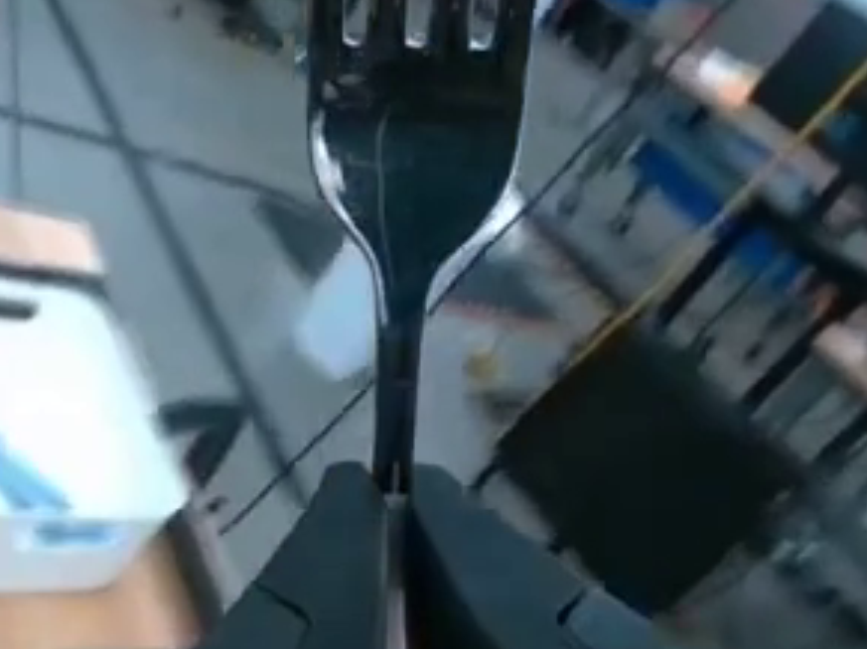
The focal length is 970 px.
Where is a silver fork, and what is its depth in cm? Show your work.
Location: (415, 102)
Endpoints: (311, 144), (516, 144)
Size in pixels = 516 − 311 = 205 px
True size ≈ 2.0 cm
Depth = focal length × true size / size in pixels = 970 × 2.0 / 205 = 9.5 cm
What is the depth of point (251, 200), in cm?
324.6
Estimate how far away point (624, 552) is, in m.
2.395
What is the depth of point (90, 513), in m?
0.518
